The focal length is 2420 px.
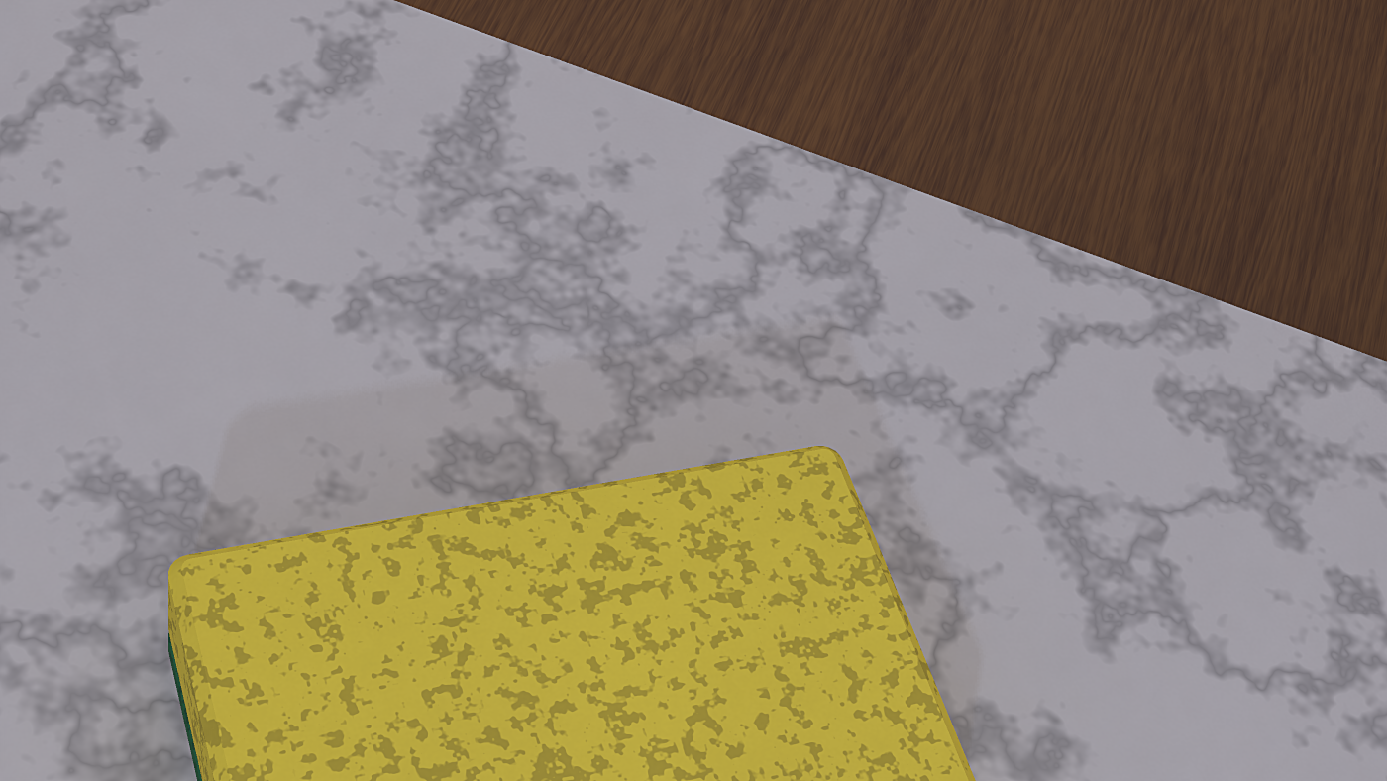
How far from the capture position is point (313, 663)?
36.1cm

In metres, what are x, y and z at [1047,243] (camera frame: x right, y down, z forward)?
(0.069, -0.029, 0.471)

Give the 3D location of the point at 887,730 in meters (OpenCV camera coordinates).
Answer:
(0.030, 0.052, 0.371)

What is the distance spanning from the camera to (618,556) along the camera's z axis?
1.250ft

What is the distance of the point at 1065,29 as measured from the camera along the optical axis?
1609 mm

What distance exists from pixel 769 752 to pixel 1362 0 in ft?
4.675

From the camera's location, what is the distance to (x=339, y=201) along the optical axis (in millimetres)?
447

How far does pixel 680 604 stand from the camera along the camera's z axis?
37.8cm

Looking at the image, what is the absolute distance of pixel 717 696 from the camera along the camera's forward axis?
1.212ft

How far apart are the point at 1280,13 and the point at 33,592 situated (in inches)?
54.89

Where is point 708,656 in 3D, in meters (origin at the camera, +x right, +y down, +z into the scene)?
(0.002, 0.041, 0.373)

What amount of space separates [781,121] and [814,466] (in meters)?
1.132

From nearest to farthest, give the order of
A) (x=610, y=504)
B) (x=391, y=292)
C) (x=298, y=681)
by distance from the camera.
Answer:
(x=298, y=681) → (x=610, y=504) → (x=391, y=292)

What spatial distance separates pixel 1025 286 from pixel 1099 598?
6.9 cm

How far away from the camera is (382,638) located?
365 mm

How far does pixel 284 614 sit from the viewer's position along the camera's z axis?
365 millimetres

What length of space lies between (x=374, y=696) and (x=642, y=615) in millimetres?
44

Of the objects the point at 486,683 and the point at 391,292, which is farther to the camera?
the point at 391,292

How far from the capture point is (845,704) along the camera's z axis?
372mm

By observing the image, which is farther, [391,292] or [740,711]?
[391,292]

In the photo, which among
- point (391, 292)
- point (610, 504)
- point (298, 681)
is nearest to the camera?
point (298, 681)

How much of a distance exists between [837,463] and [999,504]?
4.6cm
